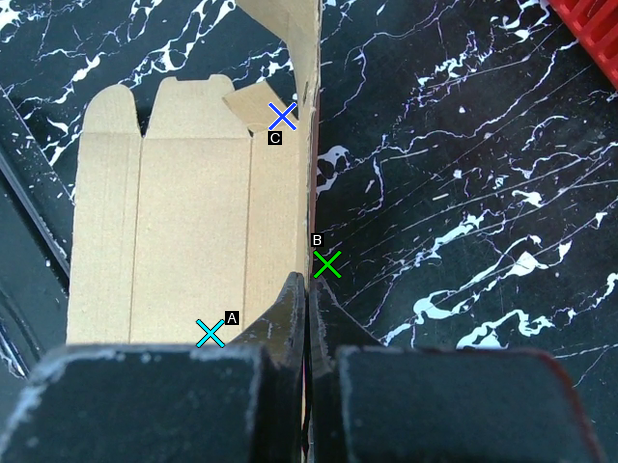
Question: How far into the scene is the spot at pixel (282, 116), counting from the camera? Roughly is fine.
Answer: 0.29m

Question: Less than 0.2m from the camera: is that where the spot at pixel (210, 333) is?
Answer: Nope

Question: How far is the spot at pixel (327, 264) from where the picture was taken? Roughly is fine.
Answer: 0.28m

